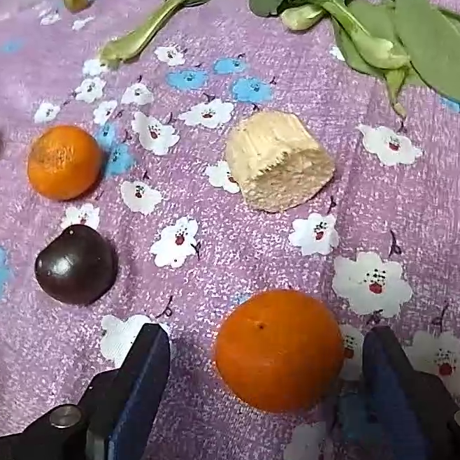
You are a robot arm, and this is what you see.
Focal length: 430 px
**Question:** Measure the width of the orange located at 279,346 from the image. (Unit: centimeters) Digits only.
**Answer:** 3.3

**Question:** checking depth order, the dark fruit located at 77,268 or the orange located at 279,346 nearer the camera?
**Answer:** orange

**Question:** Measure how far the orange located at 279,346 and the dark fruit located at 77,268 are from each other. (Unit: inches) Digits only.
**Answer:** 2.8

